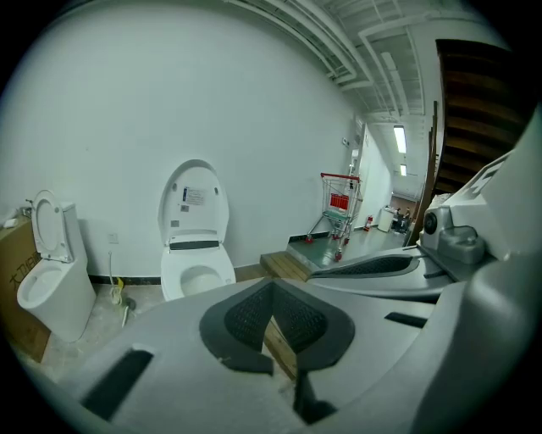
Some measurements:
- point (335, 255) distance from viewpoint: 52.2in
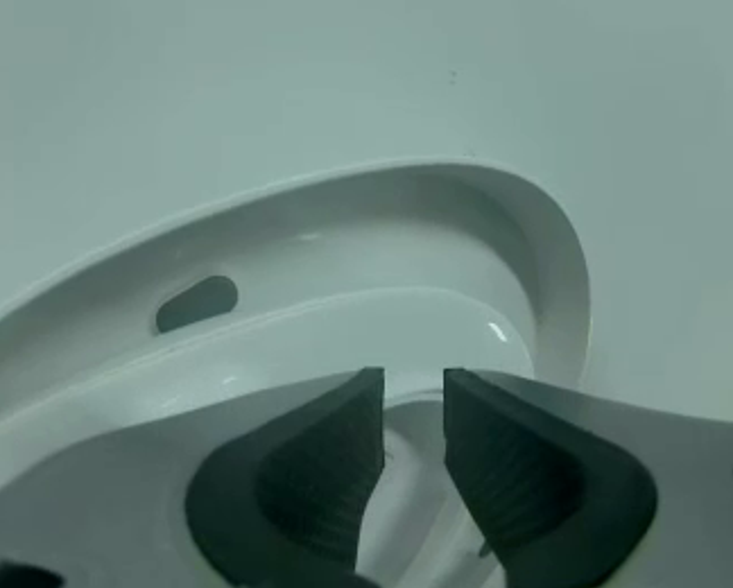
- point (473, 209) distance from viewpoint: 8.5in
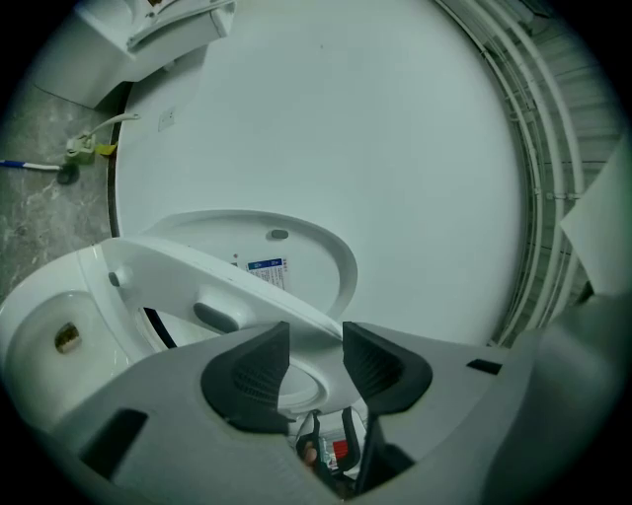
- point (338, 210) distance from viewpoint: 16.0in
